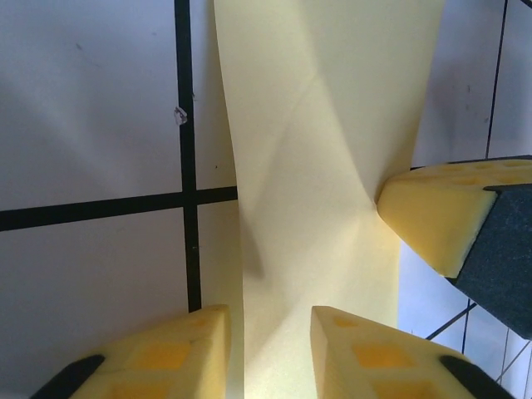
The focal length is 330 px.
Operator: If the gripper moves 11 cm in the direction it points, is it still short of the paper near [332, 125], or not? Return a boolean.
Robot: False
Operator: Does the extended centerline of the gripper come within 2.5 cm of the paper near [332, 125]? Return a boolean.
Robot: False
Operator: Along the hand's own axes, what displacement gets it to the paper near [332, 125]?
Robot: Right 2.2 cm, up 4.5 cm, forward 4.5 cm
